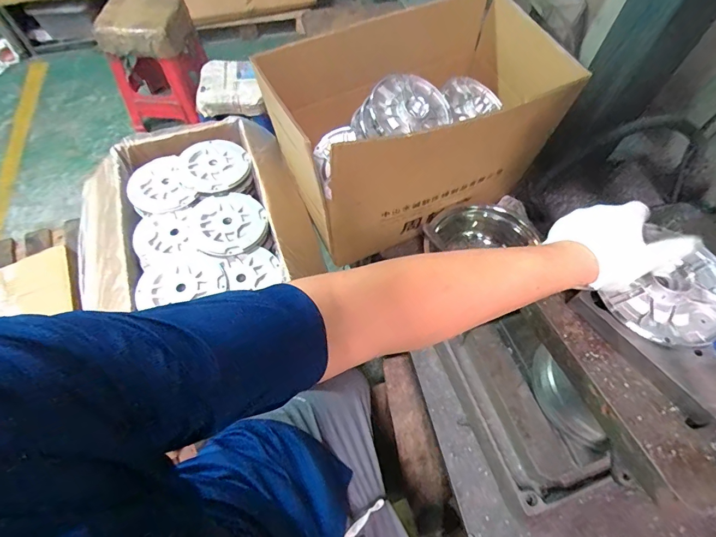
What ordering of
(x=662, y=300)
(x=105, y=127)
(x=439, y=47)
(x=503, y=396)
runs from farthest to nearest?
1. (x=105, y=127)
2. (x=439, y=47)
3. (x=503, y=396)
4. (x=662, y=300)

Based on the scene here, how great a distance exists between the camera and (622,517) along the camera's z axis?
1.967ft

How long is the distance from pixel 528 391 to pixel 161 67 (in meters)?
1.86

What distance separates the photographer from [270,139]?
0.82m

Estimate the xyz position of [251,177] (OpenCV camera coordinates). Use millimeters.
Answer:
(-210, -180, 795)

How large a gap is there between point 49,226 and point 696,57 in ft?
6.84

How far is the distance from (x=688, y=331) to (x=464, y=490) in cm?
39.6

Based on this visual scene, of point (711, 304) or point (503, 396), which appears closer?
point (711, 304)

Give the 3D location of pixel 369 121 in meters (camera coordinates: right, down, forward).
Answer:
(0.019, -0.234, 0.638)

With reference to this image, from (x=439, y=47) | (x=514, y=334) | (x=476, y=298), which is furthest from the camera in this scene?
(x=439, y=47)

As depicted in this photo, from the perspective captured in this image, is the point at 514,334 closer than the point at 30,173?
Yes

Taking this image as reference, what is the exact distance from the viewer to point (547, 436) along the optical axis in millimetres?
582

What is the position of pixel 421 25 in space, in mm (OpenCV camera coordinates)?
(119, -457, 755)

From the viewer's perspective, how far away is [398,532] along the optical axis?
0.61 m

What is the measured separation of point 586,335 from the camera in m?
0.41

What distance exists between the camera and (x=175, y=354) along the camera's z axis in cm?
24.9

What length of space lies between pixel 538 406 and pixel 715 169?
0.90 metres

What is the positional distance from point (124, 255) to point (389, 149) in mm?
495

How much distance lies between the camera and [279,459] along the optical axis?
21.65 inches

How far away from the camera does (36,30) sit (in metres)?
2.11

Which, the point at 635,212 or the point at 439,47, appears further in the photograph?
the point at 439,47

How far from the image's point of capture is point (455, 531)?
957mm

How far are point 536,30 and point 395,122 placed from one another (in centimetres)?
35.0
